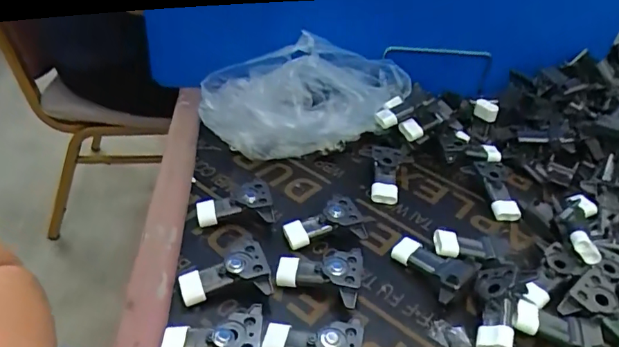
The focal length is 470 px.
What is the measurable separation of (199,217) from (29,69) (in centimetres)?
85.5

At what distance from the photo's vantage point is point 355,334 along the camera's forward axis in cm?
31.5

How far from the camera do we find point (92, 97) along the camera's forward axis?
3.280 feet

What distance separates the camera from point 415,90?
54.9cm

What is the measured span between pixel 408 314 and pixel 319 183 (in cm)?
16.8

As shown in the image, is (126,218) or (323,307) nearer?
(323,307)

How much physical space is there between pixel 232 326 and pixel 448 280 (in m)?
0.171

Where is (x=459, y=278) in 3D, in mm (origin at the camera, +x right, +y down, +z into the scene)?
(118, 82, 368)

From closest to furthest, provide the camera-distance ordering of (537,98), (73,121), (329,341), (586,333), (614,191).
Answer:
(329,341) < (586,333) < (614,191) < (537,98) < (73,121)

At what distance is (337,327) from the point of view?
318mm

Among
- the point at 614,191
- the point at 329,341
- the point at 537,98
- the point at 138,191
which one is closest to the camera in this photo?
the point at 329,341

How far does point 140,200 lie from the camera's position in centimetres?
132.6

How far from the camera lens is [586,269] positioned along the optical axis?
393mm

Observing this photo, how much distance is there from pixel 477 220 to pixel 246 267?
24.8 cm

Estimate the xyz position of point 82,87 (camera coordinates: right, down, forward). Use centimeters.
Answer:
(-48.3, -18.4, 100.1)

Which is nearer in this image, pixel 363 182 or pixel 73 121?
pixel 363 182

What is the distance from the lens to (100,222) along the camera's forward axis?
1.360 m

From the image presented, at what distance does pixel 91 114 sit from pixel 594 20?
965 millimetres

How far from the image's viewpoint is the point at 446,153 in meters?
0.531

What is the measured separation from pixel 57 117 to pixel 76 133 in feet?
0.179

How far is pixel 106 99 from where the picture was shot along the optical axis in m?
0.979

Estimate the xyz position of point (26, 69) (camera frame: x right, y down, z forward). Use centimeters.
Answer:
(-61.1, -22.5, 101.5)

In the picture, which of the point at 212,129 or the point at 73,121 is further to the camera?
the point at 73,121
